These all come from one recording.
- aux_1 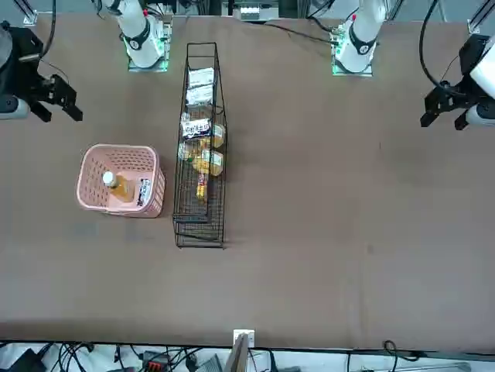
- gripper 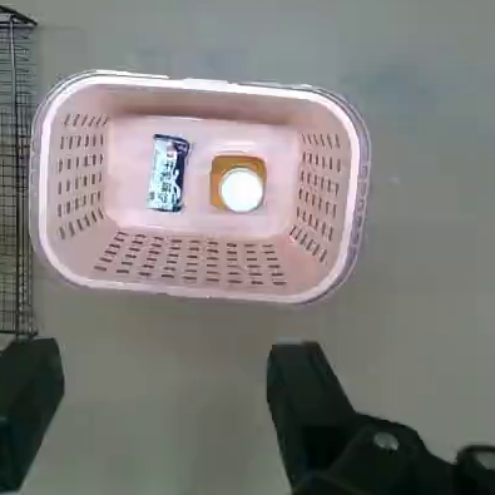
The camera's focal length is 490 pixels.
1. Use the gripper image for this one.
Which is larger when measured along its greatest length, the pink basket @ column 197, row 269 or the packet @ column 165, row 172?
In real life, the pink basket.
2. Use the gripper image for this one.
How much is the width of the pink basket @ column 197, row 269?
It's about 20 cm across.
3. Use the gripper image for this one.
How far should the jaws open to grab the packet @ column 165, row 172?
Approximately 4 cm.
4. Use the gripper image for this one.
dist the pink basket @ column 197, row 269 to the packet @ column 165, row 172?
About 13 cm.
